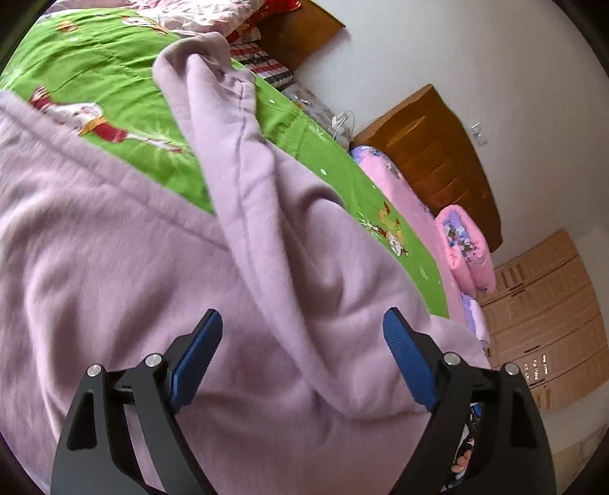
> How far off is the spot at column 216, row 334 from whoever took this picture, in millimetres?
98
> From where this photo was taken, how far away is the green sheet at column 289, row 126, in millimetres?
323
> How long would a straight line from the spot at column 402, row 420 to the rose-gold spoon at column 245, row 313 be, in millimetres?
not in frame
